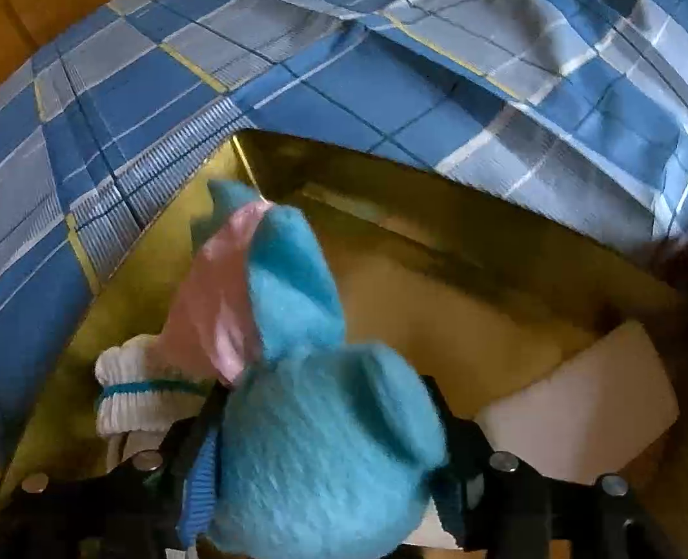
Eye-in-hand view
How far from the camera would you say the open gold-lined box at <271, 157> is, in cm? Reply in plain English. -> Looking through the camera, the open gold-lined box at <271, 157> is about 20.0 cm away.
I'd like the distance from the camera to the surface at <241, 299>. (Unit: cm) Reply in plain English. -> From the lens, the surface at <241, 299> is about 11.2 cm away.
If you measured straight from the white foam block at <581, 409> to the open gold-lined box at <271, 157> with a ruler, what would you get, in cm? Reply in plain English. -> Measured point to point, the white foam block at <581, 409> and the open gold-lined box at <271, 157> are 19.1 cm apart.
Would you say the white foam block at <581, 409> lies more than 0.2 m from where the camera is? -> No
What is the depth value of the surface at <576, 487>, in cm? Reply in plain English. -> The estimated depth of the surface at <576, 487> from the camera is 7.2 cm.
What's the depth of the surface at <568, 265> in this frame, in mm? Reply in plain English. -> The surface at <568, 265> is at a depth of 155 mm.
